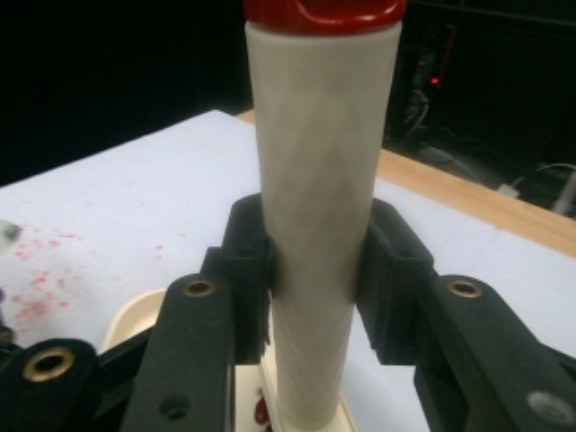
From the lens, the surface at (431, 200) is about 0.40 m away.
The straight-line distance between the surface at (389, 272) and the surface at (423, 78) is 1.90 m.
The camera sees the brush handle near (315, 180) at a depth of 0.07 m.
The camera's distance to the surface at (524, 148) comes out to 1.55 m.
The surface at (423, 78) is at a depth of 1.77 m.
